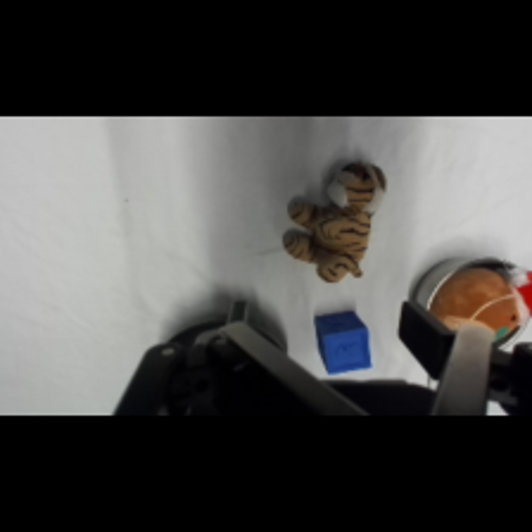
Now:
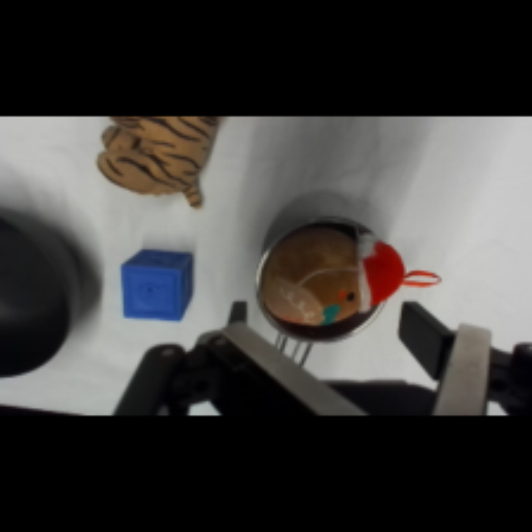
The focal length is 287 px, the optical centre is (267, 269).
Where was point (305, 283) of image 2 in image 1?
[477, 317]
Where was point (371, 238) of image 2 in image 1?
[521, 270]
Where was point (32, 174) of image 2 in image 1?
[230, 283]
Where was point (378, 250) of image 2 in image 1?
[530, 278]
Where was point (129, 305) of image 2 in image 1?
[330, 364]
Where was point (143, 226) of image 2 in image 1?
[314, 300]
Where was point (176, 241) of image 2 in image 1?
[340, 304]
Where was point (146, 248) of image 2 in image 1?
[317, 315]
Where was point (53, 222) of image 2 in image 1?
[247, 313]
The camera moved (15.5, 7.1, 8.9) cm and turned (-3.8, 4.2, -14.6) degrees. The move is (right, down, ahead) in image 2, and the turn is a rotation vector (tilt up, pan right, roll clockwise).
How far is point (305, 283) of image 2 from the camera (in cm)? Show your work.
In image 1: (477, 317)
Lens distortion: small
Without the rotation = (477, 317) rotated by (3.8, -4.2, 14.6) degrees = (429, 342)
Parallax in x = 429 - 305 = 124 px
Pixels from centre = 429 - 267 = 162 px
Depth = (focal length * move right - pixels from centre * move ahead) / parallax = (287 * 15.5 - 162 * 8.9) / 124 = (4448.5 - 1441.8) / 124 = 3006.7 / 124 = 24.2 cm
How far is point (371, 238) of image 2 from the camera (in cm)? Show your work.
In image 1: (521, 270)
Lens distortion: small
Without the rotation = (521, 270) rotated by (3.8, -4.2, 14.6) degrees = (479, 309)
Parallax in x = 479 - 371 = 108 px
Pixels from centre = 479 - 267 = 212 px
Depth = (focal length * move right - pixels from centre * move ahead) / parallax = (287 * 15.5 - 212 * 8.9) / 108 = (4448.5 - 1886.8) / 108 = 2561.7 / 108 = 23.7 cm
